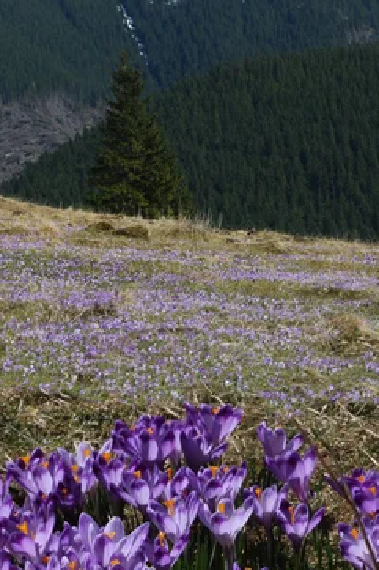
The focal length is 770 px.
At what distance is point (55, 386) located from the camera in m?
5.52

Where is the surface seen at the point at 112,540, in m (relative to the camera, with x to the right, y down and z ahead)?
(-0.23, 0.76, 2.38)

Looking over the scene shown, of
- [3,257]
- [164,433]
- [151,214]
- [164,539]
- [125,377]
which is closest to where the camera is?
[164,539]

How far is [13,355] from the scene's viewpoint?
6045mm

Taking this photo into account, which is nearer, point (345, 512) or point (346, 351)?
point (345, 512)

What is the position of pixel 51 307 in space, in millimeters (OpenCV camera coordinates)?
(-1369, 224, 7676)

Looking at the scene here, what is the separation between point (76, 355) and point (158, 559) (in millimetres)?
3826

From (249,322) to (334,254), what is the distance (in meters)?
7.56

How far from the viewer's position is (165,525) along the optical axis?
2573mm

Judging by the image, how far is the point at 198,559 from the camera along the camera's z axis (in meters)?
2.85

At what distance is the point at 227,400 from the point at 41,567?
3.17 meters

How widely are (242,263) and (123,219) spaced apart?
6854 millimetres

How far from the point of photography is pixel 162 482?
291 centimetres

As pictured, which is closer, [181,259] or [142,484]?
[142,484]

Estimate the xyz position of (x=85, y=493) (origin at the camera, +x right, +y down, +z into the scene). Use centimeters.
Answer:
(-40, 80, 305)

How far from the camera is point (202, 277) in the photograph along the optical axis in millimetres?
10482

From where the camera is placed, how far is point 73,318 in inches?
293

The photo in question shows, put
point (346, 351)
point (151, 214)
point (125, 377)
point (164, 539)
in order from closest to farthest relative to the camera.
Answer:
point (164, 539) → point (125, 377) → point (346, 351) → point (151, 214)

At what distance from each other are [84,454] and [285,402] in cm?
239

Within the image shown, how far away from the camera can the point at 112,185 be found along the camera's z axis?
5383cm

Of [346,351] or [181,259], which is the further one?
[181,259]

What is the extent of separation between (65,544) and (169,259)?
31.6 feet

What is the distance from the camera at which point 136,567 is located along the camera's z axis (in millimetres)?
2294
